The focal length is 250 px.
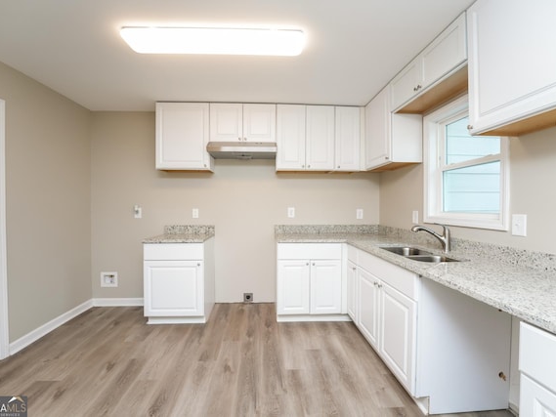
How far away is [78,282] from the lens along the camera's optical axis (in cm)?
277

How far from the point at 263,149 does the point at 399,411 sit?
2.29 m

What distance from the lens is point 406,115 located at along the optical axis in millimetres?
2290

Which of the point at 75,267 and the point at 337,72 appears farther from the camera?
the point at 75,267

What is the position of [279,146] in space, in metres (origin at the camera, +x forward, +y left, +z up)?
(2.72, -0.02, 0.67)

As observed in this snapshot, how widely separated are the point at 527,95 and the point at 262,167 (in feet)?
7.68

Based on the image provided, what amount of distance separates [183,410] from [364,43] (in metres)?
2.63

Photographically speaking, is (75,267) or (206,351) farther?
(75,267)

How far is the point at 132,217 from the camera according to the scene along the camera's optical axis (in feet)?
9.89

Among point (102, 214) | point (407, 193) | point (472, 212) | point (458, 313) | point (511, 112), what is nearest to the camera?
point (511, 112)

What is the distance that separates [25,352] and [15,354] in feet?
0.20

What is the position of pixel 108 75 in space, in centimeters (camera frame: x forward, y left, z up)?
(215, 147, 115)

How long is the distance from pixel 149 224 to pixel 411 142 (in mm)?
2992

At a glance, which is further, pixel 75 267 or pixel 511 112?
pixel 75 267

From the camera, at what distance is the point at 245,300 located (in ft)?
10.0

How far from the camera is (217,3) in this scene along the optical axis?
141 centimetres

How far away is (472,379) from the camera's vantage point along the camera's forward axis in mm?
1458

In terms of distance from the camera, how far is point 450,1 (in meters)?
1.38

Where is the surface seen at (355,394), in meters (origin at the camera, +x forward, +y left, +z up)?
(1.60, -0.50, -1.19)

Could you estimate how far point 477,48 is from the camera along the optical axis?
134 cm

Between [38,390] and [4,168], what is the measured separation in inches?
65.4

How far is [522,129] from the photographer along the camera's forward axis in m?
1.32

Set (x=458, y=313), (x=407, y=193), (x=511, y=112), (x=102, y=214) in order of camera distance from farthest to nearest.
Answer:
(x=102, y=214) > (x=407, y=193) > (x=458, y=313) > (x=511, y=112)
